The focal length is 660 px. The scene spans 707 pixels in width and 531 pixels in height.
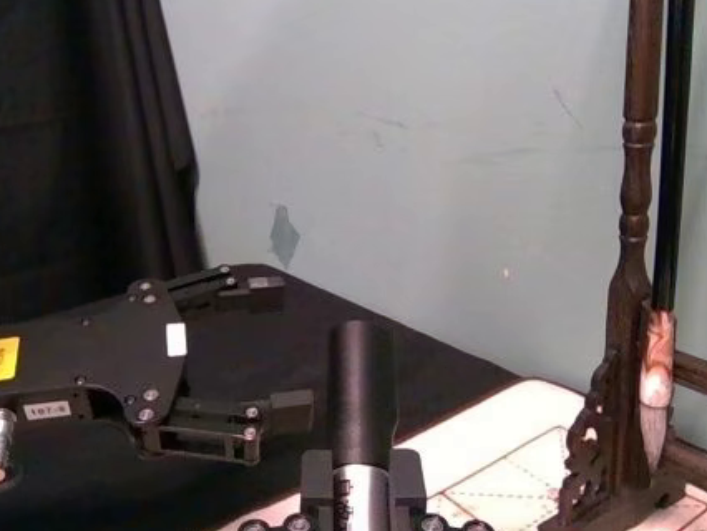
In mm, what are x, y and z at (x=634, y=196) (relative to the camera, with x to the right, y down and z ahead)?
(120, -30, 283)

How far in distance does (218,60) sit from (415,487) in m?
0.735

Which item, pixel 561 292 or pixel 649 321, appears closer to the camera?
pixel 649 321

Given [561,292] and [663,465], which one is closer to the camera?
[663,465]

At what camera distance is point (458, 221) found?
53.7cm

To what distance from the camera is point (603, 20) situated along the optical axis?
39.5 centimetres

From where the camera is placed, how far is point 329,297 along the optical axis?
0.700 metres

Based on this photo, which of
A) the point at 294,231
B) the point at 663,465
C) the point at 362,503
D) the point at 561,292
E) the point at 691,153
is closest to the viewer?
the point at 362,503

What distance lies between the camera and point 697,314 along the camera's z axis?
1.285 feet

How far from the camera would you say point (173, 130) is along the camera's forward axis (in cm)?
90.6

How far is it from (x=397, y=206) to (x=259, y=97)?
0.250 meters

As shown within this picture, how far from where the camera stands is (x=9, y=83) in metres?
0.822

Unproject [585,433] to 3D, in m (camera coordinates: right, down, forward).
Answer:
(0.108, 0.079, 0.310)

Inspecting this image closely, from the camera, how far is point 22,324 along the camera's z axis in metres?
0.296

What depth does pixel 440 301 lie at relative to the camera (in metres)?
0.580

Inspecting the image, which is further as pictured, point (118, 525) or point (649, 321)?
point (118, 525)

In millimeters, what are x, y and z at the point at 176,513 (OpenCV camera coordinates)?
(-105, 148, 384)

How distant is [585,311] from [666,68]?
0.779 feet

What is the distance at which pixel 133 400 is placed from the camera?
266 mm

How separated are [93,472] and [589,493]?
30.9 cm

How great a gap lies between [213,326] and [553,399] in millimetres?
343

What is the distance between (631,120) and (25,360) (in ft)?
0.910

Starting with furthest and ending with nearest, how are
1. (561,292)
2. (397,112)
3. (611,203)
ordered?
1. (397,112)
2. (561,292)
3. (611,203)
